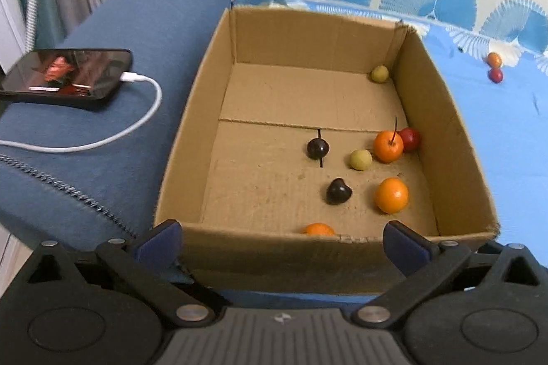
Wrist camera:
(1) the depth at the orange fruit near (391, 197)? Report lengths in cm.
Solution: 30.6 cm
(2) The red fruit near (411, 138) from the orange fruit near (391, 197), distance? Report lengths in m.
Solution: 0.107 m
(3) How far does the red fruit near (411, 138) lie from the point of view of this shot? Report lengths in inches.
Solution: 14.7 in
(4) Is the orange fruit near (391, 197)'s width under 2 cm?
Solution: no
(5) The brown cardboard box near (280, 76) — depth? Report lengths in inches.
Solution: 18.4 in
